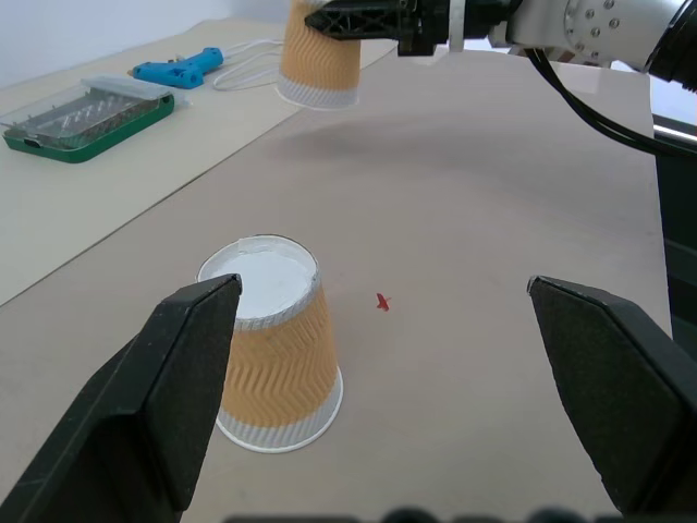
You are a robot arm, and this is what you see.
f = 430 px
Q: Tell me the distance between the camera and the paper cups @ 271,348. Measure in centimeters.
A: 16.3
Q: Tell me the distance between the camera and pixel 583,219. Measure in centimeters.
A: 33.8
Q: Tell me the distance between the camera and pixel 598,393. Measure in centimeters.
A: 7.6
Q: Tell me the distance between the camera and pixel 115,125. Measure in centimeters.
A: 44.3
